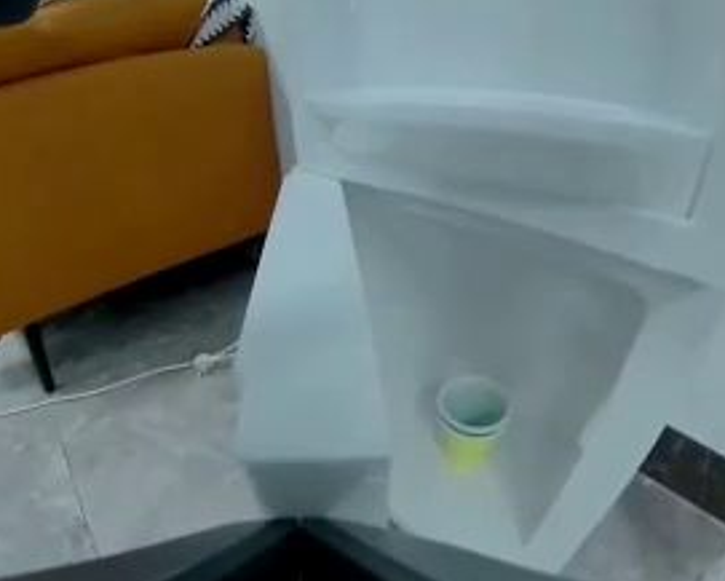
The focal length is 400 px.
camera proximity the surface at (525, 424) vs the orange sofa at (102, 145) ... The surface at (525, 424).
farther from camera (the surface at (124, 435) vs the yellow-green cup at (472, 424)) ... The surface at (124, 435).
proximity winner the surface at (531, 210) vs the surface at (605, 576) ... The surface at (531, 210).
